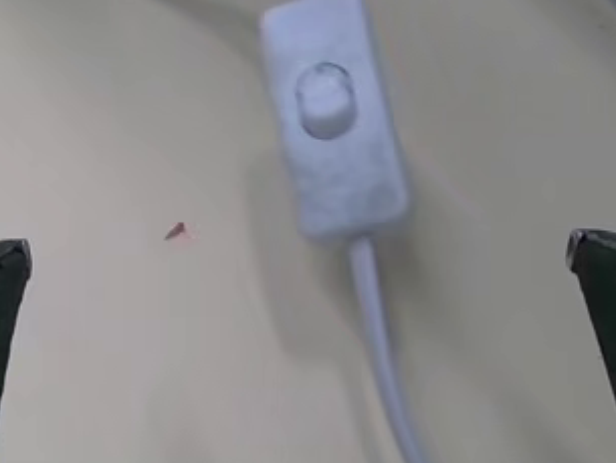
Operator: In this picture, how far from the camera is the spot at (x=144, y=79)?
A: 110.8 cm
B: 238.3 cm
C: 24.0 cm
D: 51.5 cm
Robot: C
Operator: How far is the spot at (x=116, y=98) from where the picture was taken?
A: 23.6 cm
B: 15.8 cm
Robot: A
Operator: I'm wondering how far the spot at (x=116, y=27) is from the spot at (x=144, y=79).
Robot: 2.5 cm.
